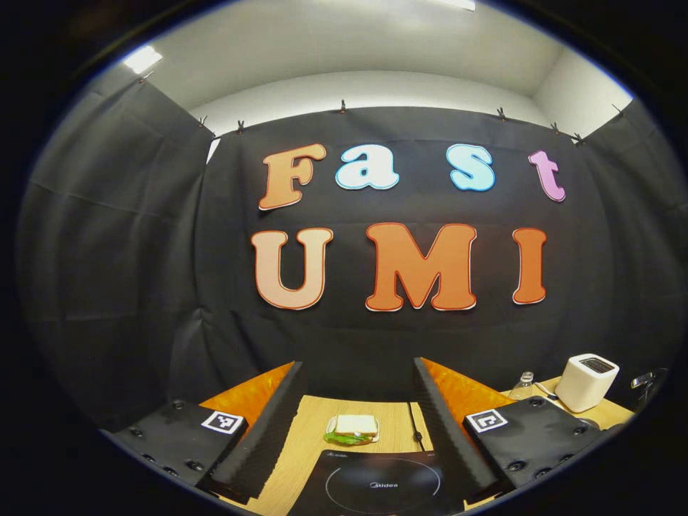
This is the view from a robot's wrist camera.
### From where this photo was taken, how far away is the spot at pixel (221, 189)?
Looks like 761 millimetres.

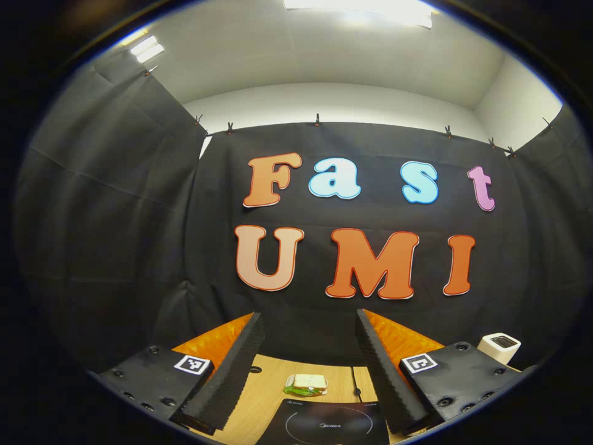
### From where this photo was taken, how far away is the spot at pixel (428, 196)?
Looks like 611 millimetres.

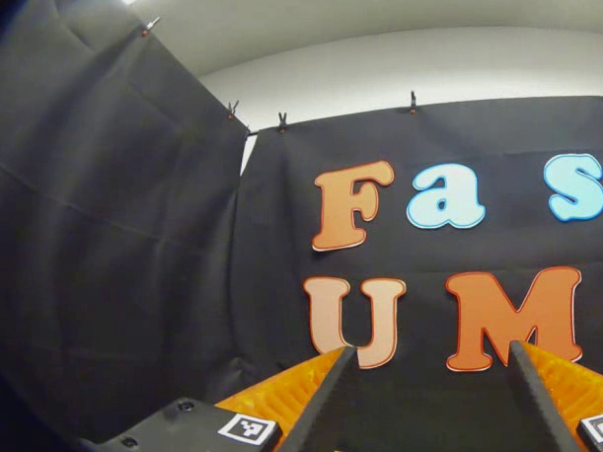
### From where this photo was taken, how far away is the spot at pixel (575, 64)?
Looks like 1119 millimetres.

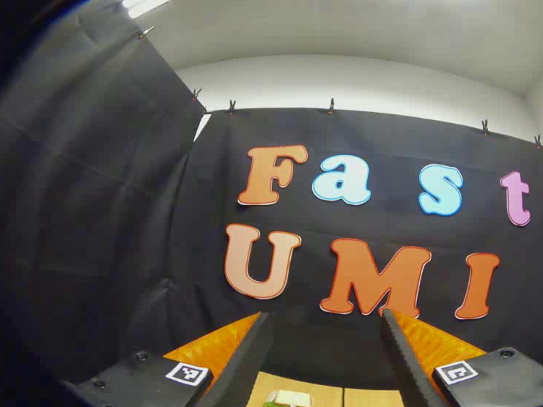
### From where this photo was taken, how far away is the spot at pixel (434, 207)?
Looks like 600 millimetres.

